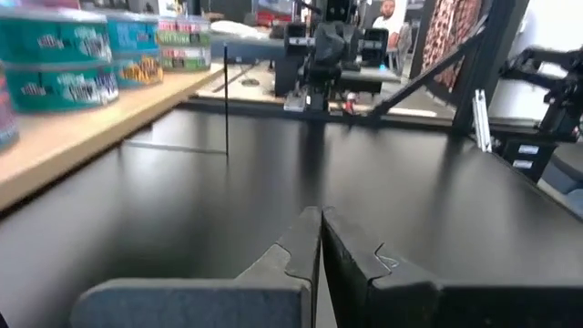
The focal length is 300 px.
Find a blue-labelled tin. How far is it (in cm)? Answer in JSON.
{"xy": [51, 89], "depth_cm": 20.6}
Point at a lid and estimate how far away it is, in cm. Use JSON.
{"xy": [61, 17], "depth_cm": 19.9}
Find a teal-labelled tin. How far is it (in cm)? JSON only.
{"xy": [56, 35], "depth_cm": 19.9}
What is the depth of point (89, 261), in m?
0.296
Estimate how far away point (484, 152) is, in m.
0.636
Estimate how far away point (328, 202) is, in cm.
42.2
